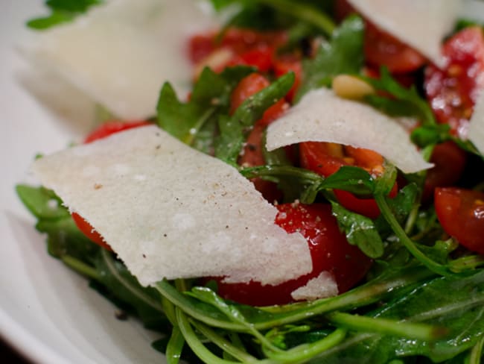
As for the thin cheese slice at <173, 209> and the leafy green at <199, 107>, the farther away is the leafy green.
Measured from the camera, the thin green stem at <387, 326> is 14.4 centimetres away.
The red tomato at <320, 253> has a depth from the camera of 15.9 centimetres.
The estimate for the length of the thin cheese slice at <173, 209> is 5.2 centimetres.
